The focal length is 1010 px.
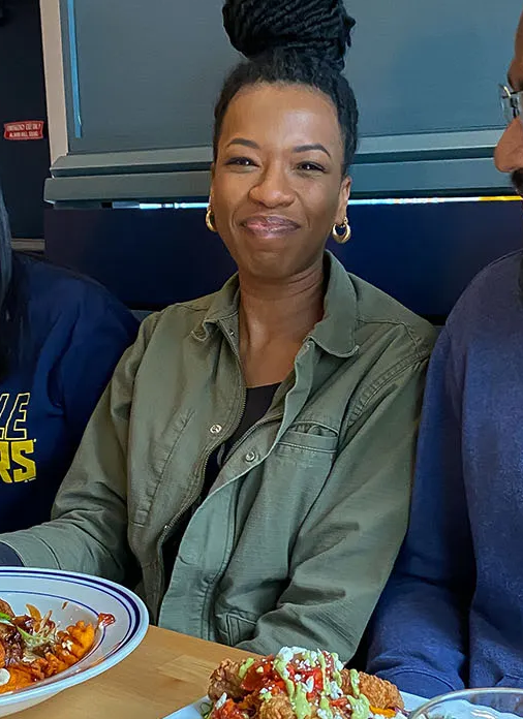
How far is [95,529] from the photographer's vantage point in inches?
66.6

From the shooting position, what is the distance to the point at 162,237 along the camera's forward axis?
2.30 m

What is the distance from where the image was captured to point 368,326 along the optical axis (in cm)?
160

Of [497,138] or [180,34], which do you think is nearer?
[497,138]

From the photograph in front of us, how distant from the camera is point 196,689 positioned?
39.0 inches

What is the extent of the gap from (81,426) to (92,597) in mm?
796

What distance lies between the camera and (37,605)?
1199 millimetres

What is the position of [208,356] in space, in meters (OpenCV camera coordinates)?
(-0.09, 0.00, 1.71)

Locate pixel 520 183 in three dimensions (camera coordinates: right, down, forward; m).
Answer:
(0.33, -0.22, 1.32)

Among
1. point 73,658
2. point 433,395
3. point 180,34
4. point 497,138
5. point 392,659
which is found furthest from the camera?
point 180,34

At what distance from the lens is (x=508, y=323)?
138cm

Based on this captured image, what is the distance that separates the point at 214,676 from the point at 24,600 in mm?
395

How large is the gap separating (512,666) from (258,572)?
420mm

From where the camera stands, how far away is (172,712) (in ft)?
3.07

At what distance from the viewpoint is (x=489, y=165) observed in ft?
6.40

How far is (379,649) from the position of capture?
50.9 inches

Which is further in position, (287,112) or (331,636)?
(287,112)

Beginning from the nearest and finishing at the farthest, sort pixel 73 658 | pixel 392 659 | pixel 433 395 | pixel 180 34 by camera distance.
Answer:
1. pixel 73 658
2. pixel 392 659
3. pixel 433 395
4. pixel 180 34

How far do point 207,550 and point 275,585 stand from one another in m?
0.12

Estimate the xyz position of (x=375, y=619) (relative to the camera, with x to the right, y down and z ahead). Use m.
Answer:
(0.17, 0.38, 1.45)

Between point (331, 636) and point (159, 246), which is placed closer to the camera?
point (331, 636)

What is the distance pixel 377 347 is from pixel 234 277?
0.33 meters

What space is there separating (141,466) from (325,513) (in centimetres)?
35
